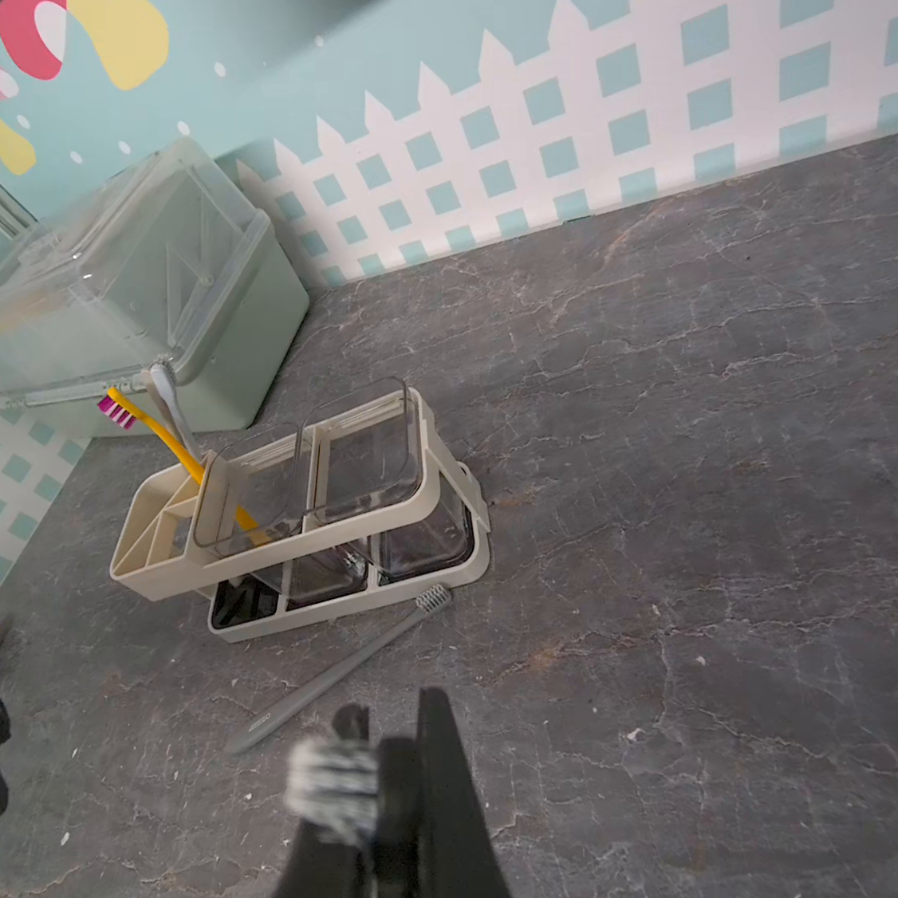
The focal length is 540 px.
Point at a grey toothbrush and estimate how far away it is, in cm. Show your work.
Location: (431, 599)
Edge pixels: (226, 750), (447, 588)
Size in pixels = sqrt((447 - 226)**2 + (750 - 588)**2) = 274 px
True size ~ 18.7 cm
Distance = focal length * true size / size in pixels = 540 * 18.7 / 274 = 36.9 cm
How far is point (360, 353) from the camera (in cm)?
56.0
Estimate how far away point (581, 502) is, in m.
0.345
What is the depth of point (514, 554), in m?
0.348
